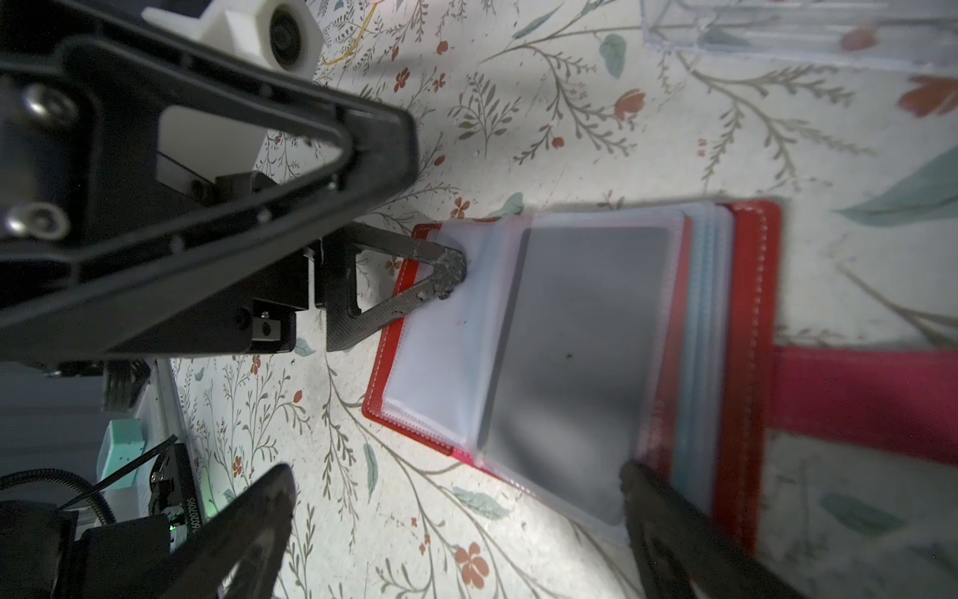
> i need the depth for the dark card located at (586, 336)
120 millimetres
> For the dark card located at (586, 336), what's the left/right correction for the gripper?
right by 43 millimetres
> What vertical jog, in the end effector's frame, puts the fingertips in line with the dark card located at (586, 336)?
up by 22 millimetres
